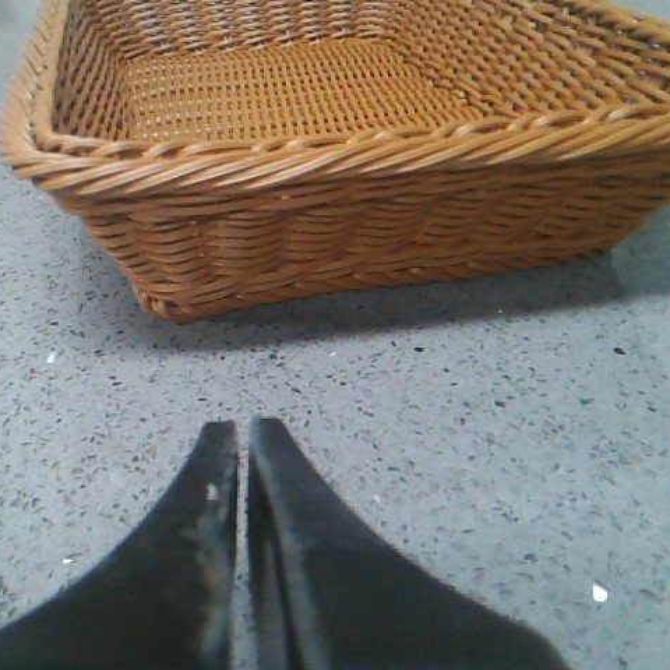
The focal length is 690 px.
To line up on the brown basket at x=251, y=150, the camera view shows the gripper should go up.
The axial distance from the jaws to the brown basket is 7 centimeters.
